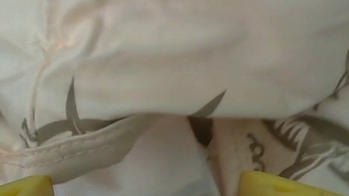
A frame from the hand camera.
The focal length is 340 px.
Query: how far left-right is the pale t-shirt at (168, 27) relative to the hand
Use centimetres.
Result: About 0.6 cm right, I think.
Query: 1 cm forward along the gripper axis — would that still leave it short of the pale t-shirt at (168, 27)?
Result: Yes
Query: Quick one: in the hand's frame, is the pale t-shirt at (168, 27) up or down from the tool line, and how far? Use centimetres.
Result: Estimate: 3.9 cm up.
